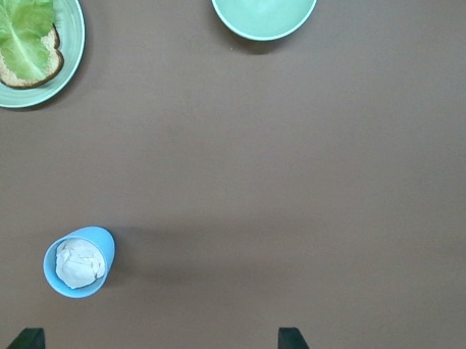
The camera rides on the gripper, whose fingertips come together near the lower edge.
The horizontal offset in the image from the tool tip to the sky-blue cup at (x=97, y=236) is eleven centimetres to the left.
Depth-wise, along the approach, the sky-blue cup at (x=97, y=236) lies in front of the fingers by thirty-five centimetres.
